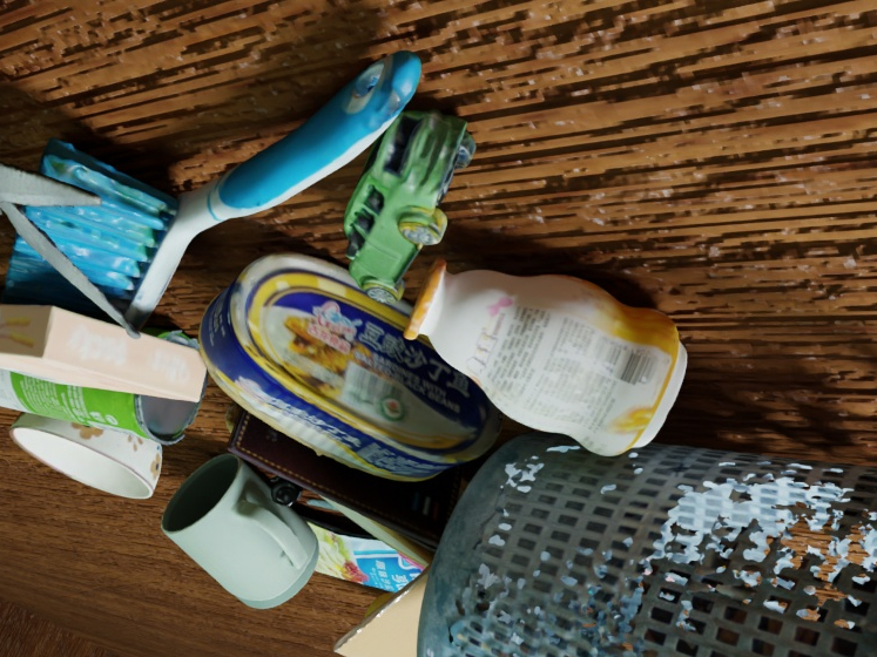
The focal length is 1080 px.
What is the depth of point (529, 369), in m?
0.405
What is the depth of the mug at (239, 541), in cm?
83.6
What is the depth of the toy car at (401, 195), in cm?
40.3
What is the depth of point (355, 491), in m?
0.656
